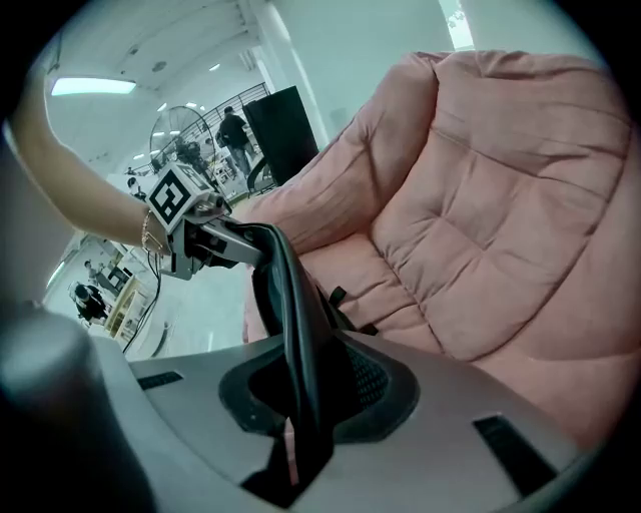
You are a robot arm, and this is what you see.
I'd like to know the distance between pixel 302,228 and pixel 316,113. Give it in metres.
Best guess: 1.888 metres.
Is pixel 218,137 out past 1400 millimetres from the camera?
Yes
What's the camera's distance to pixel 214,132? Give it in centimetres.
Looks like 241.3 centimetres.
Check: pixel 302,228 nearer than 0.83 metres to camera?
Yes
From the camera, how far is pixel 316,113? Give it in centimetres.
About 138.7 centimetres.
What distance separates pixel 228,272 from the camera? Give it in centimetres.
It's roughly 124.7 centimetres from the lens.
